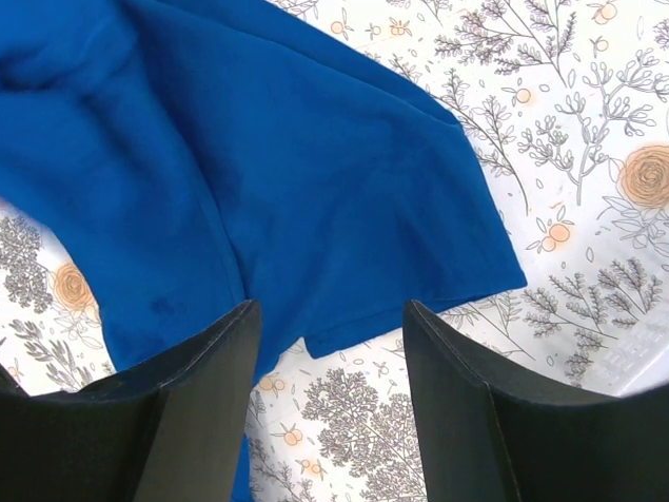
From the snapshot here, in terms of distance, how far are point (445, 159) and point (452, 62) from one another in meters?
0.073

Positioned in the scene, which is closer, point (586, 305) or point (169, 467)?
point (169, 467)

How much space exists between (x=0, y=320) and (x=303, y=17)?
1.171 ft

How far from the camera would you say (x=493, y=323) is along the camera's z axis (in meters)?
0.286

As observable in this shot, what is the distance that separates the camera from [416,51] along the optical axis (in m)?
0.281

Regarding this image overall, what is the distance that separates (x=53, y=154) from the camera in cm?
29.9

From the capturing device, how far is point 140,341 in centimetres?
31.2

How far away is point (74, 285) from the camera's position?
341 millimetres

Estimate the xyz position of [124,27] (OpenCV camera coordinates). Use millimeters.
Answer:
(-144, -153, 282)

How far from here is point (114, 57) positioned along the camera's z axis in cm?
28.5

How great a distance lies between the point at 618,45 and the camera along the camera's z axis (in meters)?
0.261

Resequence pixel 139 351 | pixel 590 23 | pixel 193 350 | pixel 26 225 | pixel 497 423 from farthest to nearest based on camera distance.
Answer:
pixel 26 225
pixel 139 351
pixel 590 23
pixel 193 350
pixel 497 423

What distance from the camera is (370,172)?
0.272m

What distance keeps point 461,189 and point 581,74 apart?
0.359 ft

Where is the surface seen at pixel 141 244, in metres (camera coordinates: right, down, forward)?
(-0.147, -0.005, 0.315)

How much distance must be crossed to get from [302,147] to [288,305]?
4.41 inches

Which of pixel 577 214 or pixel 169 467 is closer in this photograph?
pixel 169 467

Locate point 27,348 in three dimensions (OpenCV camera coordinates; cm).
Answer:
(-26.6, 8.5, 35.3)

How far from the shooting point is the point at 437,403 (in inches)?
3.84

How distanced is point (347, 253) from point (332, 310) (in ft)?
0.141

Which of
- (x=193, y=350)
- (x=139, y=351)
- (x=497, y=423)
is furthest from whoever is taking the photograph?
(x=139, y=351)

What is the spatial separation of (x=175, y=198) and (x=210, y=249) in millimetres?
43

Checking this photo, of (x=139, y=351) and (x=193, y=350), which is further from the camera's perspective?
(x=139, y=351)
